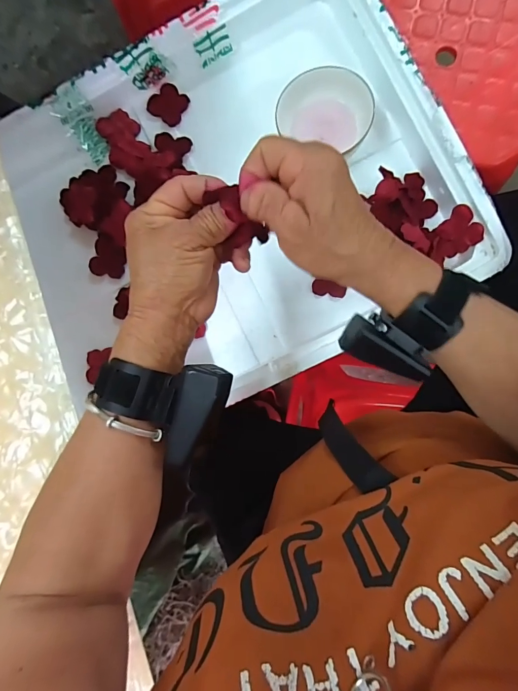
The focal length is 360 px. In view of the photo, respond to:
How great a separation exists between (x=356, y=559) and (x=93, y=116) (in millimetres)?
581

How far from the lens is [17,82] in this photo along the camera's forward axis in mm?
1112

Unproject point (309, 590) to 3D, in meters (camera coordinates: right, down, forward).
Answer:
(0.026, 0.126, 0.186)

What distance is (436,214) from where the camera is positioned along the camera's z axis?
18.22 inches

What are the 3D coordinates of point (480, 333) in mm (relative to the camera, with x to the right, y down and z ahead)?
(141, -8, 231)

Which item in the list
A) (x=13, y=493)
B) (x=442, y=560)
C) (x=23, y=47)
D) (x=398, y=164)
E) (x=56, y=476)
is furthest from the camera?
(x=23, y=47)

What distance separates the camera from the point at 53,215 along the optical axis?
492 mm

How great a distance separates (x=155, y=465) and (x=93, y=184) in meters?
0.40

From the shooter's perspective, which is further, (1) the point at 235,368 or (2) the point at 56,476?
(1) the point at 235,368

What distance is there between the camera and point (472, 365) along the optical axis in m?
0.24

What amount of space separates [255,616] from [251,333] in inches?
13.46

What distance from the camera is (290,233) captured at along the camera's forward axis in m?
0.23

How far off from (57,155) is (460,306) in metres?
0.53

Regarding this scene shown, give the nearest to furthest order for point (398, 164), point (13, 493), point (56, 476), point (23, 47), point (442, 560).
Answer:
point (442, 560)
point (56, 476)
point (13, 493)
point (398, 164)
point (23, 47)

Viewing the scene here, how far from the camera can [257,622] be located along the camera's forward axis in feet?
0.57

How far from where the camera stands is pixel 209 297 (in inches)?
10.97

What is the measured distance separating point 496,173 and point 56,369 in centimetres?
60.7

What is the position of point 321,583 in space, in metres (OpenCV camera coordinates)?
(0.032, 0.124, 0.189)

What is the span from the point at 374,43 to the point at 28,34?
3.890ft

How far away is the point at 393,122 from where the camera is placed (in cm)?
46.8

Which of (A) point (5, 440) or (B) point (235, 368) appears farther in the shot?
(B) point (235, 368)

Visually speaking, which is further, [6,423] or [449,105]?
[449,105]

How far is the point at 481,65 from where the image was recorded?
19.25 inches
